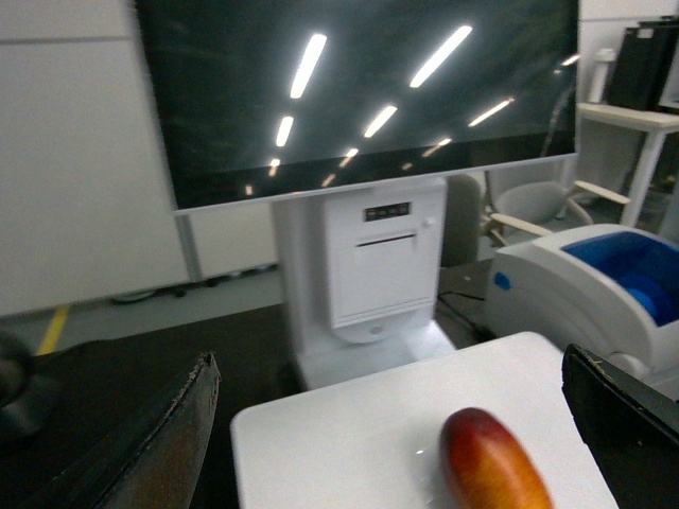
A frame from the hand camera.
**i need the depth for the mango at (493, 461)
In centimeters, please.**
About 30.2 centimeters.

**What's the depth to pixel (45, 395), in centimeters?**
The depth is 52.2 centimeters.

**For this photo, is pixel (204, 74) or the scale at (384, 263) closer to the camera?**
Pixel (204, 74) is closer.

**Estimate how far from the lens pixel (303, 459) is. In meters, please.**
Roughly 0.370 meters.

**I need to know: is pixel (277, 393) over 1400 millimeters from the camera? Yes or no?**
no

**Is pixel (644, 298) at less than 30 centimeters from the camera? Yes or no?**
no

